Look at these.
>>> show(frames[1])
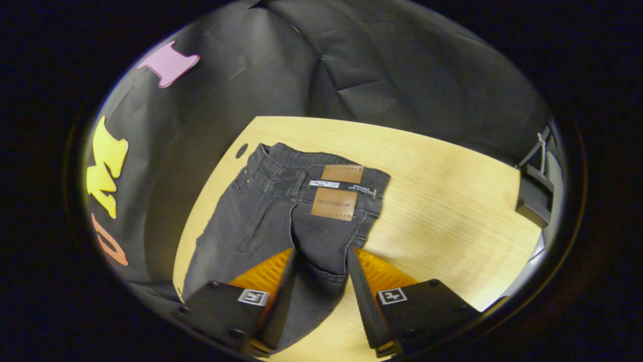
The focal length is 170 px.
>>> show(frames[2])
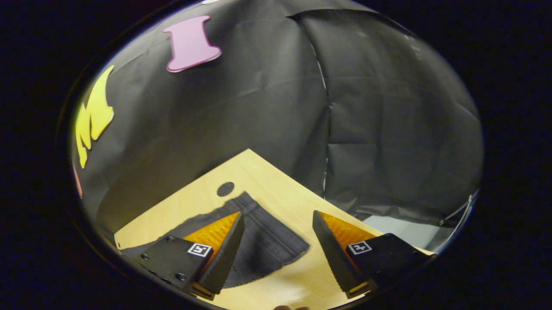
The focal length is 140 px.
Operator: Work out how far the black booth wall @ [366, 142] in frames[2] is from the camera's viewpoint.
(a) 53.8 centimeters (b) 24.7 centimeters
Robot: a
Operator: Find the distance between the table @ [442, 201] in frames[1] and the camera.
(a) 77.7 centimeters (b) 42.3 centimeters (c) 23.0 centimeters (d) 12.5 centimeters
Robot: d
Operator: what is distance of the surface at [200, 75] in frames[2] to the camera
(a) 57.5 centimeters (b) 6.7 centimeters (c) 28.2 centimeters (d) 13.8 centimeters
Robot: c
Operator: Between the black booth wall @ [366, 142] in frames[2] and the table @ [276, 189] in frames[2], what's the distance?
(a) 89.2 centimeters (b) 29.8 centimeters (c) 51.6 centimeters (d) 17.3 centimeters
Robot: c
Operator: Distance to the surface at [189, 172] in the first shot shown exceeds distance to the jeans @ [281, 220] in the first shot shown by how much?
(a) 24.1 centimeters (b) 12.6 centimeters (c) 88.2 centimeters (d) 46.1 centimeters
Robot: a
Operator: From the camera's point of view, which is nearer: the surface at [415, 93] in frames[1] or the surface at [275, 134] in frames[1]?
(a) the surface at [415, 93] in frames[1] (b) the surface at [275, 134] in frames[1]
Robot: b
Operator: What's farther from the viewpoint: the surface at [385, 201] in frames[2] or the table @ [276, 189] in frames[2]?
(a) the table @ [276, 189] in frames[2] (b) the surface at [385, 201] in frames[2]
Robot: b
